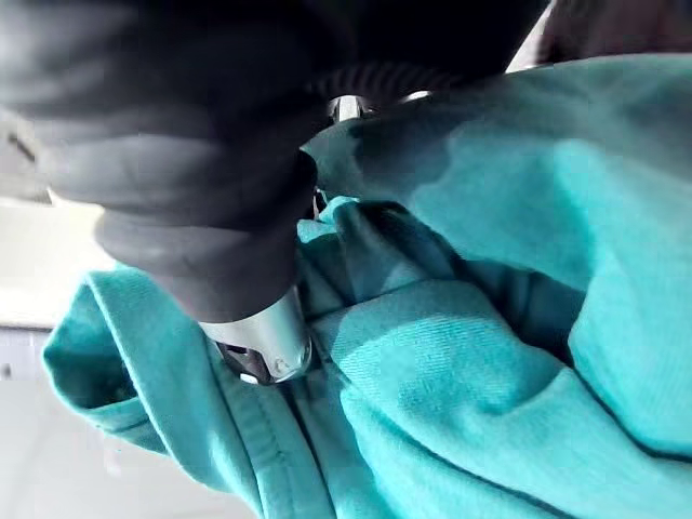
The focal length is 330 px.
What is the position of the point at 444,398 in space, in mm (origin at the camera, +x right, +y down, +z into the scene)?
(24, 29, 74)

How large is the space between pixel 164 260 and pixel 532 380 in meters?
0.08

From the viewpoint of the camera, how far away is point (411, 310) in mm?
77

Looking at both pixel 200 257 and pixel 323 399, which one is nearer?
pixel 200 257

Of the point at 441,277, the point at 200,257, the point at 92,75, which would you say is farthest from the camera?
the point at 441,277

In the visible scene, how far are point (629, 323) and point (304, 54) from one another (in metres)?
0.07

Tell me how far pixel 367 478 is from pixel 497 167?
3.45 inches

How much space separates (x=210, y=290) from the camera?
0.07 m

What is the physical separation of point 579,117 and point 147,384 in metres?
0.12

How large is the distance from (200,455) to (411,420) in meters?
0.06

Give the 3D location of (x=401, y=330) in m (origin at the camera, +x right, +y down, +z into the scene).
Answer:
(0.015, 0.014, 0.077)

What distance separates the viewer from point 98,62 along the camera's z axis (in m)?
0.04

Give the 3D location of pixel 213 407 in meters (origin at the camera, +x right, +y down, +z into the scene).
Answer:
(-0.033, 0.037, 0.088)

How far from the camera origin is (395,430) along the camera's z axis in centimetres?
8.1

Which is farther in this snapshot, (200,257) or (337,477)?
(337,477)

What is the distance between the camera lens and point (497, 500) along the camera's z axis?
0.07 meters

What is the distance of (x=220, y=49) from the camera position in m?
0.04

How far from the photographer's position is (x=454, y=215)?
0.240ft

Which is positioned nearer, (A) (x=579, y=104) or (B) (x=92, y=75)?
(B) (x=92, y=75)

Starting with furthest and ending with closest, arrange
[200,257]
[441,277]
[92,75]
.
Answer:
[441,277], [200,257], [92,75]

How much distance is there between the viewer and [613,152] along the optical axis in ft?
0.21

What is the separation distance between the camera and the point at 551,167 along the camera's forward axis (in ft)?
0.22

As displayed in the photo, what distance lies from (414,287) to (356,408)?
36 millimetres
